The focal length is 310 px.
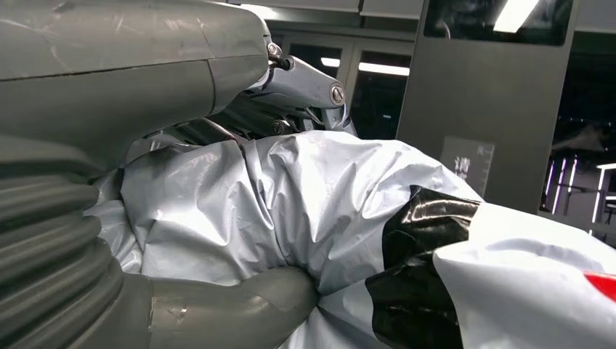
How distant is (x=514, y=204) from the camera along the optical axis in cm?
26.8
